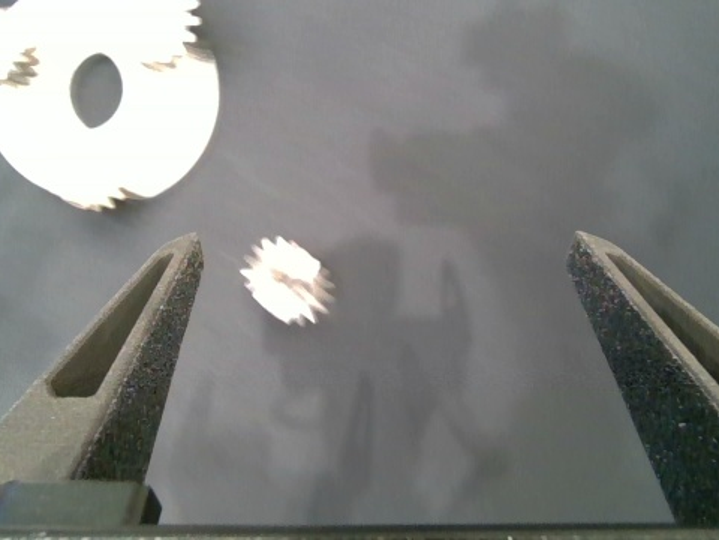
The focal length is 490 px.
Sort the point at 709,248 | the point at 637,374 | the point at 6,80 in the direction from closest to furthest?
the point at 637,374, the point at 6,80, the point at 709,248

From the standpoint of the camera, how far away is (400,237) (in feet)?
1.03

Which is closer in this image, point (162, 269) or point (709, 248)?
point (162, 269)

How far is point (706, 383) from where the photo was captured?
8.0 centimetres

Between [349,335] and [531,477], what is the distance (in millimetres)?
152

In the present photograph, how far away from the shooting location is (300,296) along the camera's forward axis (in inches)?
11.70

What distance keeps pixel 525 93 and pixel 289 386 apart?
0.24 metres

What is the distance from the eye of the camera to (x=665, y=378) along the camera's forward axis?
88 millimetres

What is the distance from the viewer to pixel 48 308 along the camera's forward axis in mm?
315

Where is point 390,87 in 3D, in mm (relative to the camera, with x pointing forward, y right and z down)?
(308, 19, -115)

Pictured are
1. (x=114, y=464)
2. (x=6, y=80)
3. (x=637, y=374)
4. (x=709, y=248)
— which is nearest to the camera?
(x=114, y=464)

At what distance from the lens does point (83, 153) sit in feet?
0.99

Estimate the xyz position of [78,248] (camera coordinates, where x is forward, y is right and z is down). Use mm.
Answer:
(313, -186, -14)

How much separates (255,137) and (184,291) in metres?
0.22

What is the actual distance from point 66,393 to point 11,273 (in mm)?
300

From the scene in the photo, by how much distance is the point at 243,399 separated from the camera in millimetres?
319

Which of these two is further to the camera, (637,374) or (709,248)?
(709,248)

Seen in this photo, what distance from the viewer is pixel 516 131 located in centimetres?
30.9

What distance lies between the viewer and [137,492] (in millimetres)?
61

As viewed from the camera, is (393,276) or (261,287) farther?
(393,276)

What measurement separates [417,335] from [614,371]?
0.21 meters

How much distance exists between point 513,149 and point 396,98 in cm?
8.0

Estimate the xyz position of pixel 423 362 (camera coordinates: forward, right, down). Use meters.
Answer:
(0.318, 0.041, 0.060)
